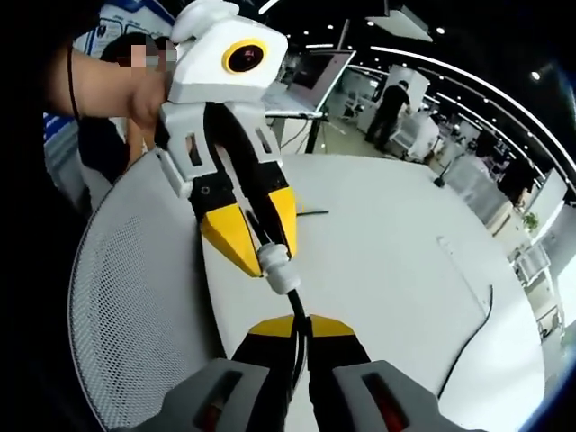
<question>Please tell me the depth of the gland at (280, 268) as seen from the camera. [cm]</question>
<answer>The depth is 11.3 centimeters.</answer>
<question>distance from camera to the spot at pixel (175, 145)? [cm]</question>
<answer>That's 9.0 centimeters.</answer>
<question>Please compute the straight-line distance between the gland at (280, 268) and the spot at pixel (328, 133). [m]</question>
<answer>Straight line: 3.506 meters.</answer>
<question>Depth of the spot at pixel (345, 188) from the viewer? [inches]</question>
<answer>Its depth is about 20.2 inches.</answer>
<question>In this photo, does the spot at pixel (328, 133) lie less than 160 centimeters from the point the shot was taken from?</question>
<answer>no</answer>
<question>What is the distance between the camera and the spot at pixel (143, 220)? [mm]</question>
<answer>203 millimeters from the camera.</answer>
